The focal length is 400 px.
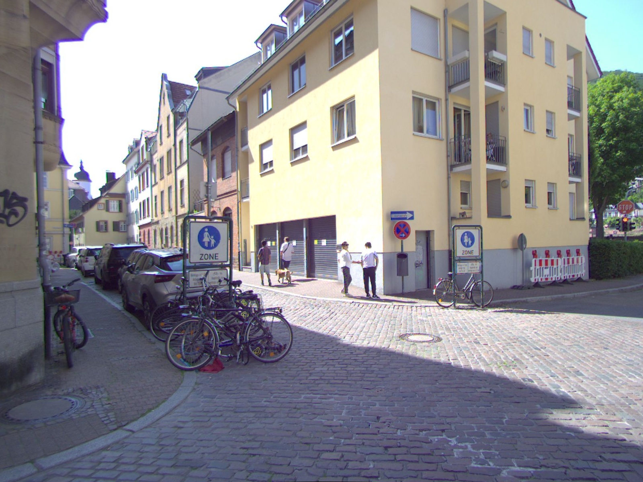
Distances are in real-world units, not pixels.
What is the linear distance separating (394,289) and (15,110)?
10.6m

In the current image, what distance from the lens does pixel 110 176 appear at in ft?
212

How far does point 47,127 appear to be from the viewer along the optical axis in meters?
12.1

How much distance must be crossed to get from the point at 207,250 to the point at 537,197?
1333 cm

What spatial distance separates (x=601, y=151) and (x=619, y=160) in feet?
8.96

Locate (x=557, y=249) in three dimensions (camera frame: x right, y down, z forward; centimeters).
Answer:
(961, 33, 1597)

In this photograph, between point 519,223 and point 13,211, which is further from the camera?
point 519,223

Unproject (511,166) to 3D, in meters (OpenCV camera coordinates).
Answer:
(6.98, -2.64, 14.42)

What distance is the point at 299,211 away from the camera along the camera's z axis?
1678 cm

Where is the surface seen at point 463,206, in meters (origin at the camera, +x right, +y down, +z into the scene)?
(5.36, -1.24, 14.88)

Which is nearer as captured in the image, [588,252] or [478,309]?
[478,309]

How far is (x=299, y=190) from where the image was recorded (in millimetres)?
16723

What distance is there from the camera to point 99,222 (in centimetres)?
5771

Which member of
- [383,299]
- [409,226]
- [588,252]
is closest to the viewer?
[383,299]

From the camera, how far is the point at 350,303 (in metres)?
10.6

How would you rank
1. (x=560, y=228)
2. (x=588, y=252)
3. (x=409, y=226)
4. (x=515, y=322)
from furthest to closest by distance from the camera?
(x=588, y=252), (x=560, y=228), (x=409, y=226), (x=515, y=322)

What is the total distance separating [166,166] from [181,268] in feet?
110

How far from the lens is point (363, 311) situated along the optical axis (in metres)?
9.41

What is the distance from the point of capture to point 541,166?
612 inches

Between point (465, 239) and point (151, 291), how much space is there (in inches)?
307

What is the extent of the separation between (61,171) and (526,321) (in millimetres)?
44359

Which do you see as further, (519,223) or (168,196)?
(168,196)

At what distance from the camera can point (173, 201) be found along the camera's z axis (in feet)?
116
